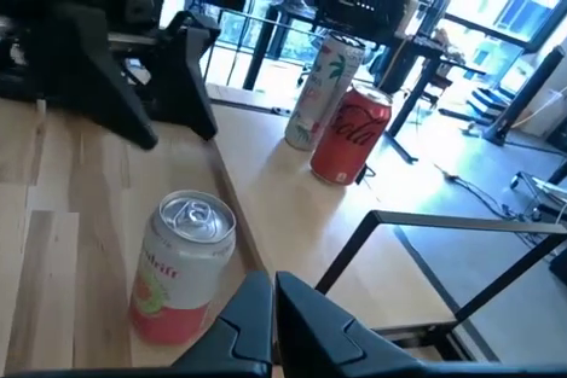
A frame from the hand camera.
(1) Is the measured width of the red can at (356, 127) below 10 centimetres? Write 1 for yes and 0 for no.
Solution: 1
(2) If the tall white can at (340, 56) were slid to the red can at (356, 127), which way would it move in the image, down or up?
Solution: Down
